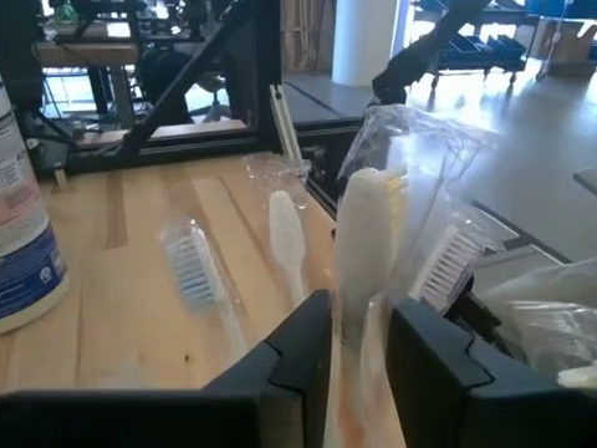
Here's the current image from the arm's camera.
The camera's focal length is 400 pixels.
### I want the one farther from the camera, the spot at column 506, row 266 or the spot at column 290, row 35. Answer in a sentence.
The spot at column 290, row 35 sits farther back.

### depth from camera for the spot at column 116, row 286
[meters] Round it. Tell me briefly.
0.4 m or so.

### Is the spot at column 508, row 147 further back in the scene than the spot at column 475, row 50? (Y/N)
N

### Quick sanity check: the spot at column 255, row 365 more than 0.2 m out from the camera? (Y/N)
N

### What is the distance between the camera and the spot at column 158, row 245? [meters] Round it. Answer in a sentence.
That's 0.4 m.

